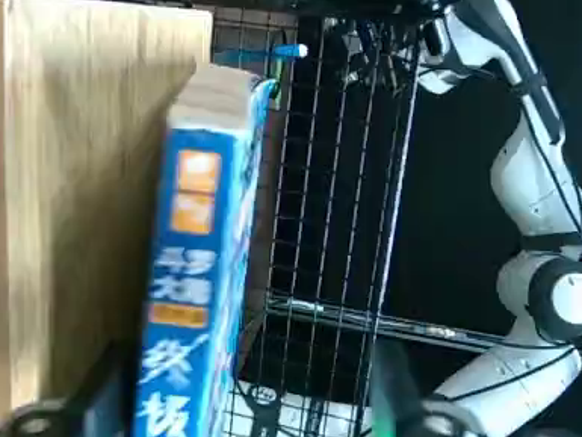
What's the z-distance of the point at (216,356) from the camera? 13 cm
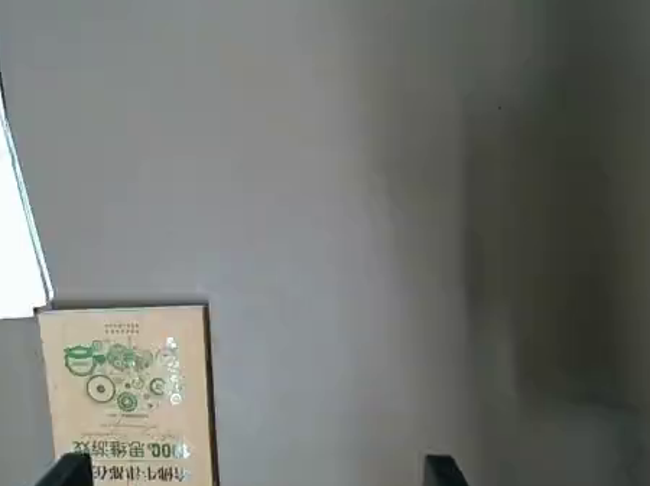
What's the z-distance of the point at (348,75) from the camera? 56 cm
